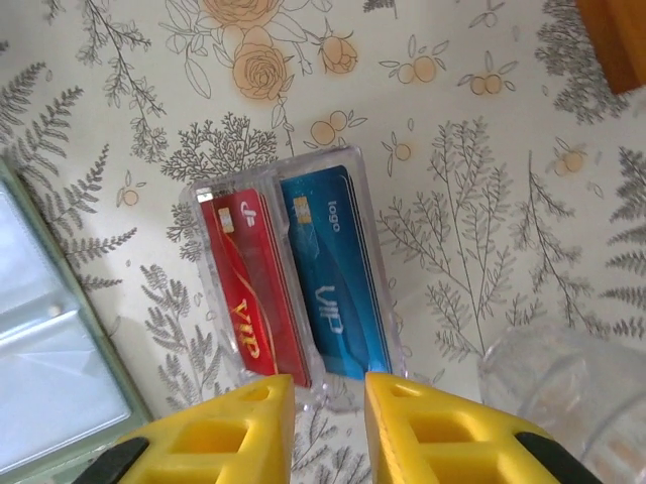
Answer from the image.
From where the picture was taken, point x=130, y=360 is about 20.8 cm away.
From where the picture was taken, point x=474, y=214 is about 21.1 cm away.
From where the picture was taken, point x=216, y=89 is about 19.4 cm away.
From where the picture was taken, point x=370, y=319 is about 15.2 cm away.
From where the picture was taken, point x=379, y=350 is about 15.4 cm away.
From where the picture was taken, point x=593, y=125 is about 20.9 cm away.
